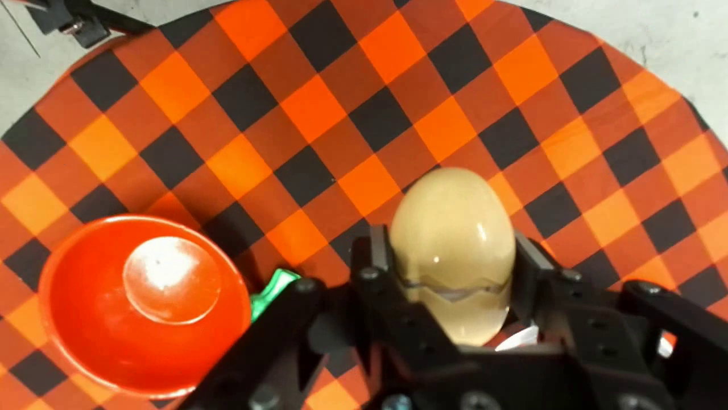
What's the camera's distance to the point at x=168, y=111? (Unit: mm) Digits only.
347
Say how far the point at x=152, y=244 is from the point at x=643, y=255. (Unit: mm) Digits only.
452
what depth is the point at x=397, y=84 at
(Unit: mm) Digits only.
350
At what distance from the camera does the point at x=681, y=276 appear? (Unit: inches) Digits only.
15.5
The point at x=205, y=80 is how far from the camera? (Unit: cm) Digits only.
34.2
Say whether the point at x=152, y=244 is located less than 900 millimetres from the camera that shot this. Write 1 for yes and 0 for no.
1
